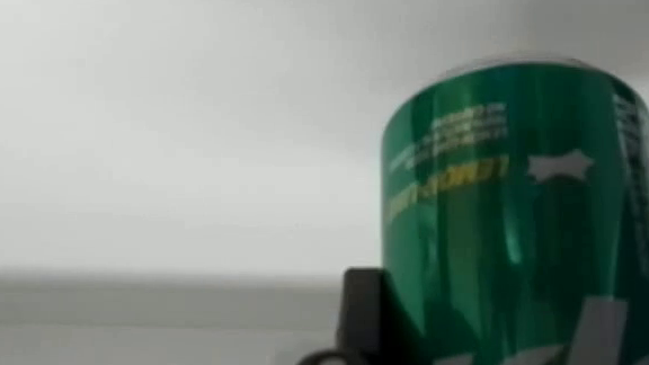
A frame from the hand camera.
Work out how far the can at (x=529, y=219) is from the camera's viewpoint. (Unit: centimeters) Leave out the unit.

13.7

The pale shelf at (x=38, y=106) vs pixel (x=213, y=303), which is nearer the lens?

pale shelf at (x=38, y=106)

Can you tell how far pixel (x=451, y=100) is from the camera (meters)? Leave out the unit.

0.155

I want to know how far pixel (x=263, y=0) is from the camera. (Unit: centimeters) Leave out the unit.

24.9

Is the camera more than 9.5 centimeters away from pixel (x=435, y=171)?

Yes

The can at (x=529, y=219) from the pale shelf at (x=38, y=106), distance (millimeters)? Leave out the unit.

216

